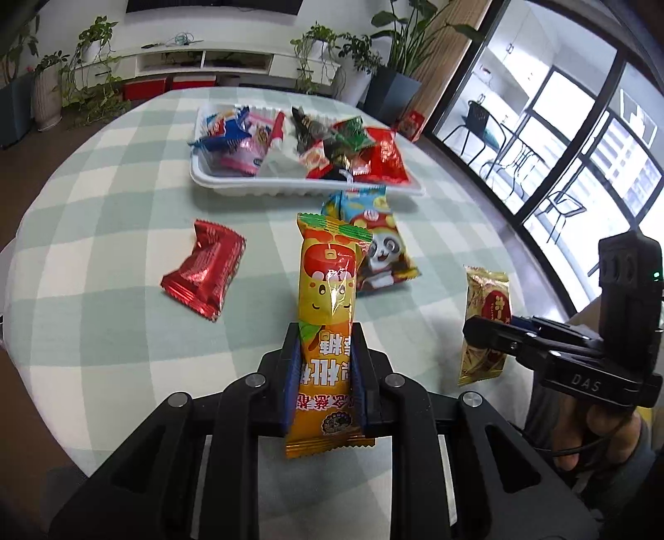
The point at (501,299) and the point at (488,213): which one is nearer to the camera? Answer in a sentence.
The nearer to the camera, of the point at (501,299) and the point at (488,213), is the point at (501,299).
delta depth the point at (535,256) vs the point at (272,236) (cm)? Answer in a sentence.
The depth of the point at (535,256) minus the depth of the point at (272,236) comes out to 158.8 centimetres.
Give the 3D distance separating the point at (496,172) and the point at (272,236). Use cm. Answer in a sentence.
Taking depth into account, the point at (496,172) and the point at (272,236) are 371.8 centimetres apart.
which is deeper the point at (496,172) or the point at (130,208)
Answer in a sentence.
Looking at the point at (496,172) and the point at (130,208), the one further back is the point at (496,172).
